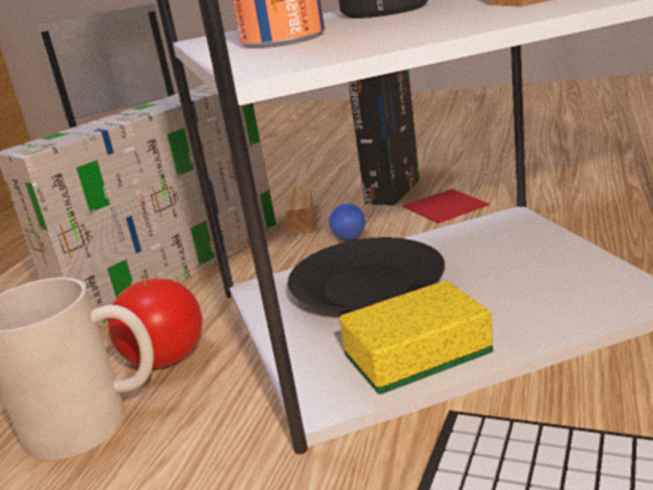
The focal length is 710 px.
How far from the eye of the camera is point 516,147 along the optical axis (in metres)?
0.79

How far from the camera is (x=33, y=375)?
509 millimetres

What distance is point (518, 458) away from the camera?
44.5 cm

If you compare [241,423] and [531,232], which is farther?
[531,232]

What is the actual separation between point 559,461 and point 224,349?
0.32 m

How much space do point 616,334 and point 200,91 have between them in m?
0.51

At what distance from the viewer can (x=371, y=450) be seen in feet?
1.63

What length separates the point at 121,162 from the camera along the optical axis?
2.345 feet

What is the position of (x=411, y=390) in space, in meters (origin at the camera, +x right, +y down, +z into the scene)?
(0.064, 0.110, 0.534)

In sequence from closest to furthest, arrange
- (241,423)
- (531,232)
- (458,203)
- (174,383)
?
(241,423) → (174,383) → (531,232) → (458,203)

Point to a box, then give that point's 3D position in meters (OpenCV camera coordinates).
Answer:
(132, 196), at (-0.199, -0.050, 0.731)

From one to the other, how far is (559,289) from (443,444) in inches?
9.07

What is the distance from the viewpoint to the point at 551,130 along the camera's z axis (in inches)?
43.42

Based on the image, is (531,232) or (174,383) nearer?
(174,383)

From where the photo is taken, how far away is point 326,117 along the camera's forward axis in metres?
1.39

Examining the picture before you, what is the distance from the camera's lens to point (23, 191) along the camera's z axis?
671mm

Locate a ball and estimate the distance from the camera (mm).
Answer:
(347, 222), 808 mm

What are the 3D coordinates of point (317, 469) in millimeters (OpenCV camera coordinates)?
(-6, 155, 488)

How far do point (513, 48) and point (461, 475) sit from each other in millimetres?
479

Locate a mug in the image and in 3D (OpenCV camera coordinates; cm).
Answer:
(56, 365), at (-19.5, 8.8, 51.3)

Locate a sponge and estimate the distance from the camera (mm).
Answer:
[416, 336], 531 mm
